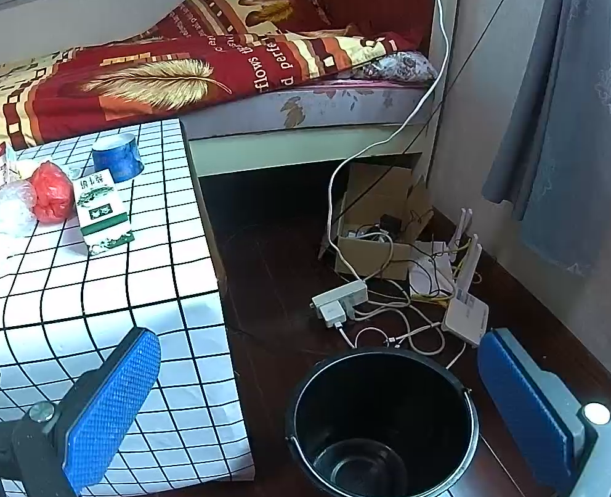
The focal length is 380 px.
the power strip at (339, 293) depth from viewpoint: 88.1 cm
depth at the spot at pixel (590, 168): 47.4 cm
measured depth of the white router at (465, 313): 84.7 cm
greater camera distance (the black bucket at (380, 437), the dark wooden floor at (266, 289)): the dark wooden floor
the spot at pixel (349, 176) farther than the spot at pixel (39, 338) by: 83.8 cm
